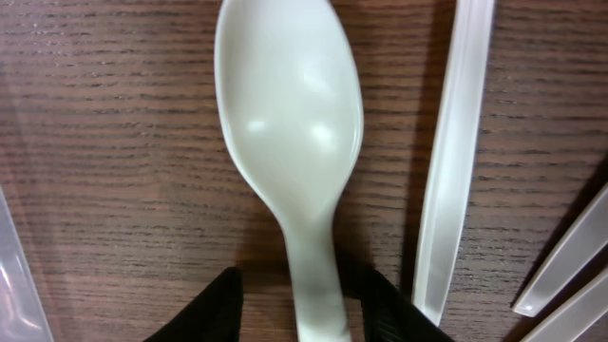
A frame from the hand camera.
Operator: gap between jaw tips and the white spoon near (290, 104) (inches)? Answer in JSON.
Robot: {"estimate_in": 2.2}
